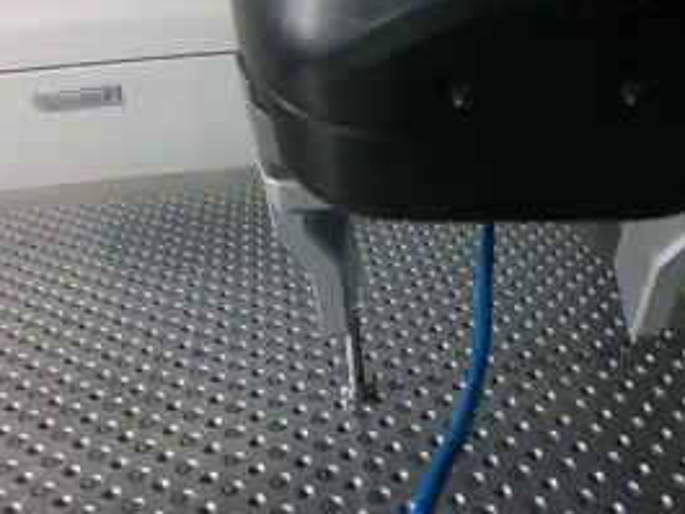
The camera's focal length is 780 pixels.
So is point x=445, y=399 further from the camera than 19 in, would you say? No
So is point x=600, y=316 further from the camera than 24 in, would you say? No
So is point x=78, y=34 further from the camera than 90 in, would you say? No
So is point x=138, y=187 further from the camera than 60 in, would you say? No
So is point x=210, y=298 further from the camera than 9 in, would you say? Yes
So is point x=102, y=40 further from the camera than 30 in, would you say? Yes
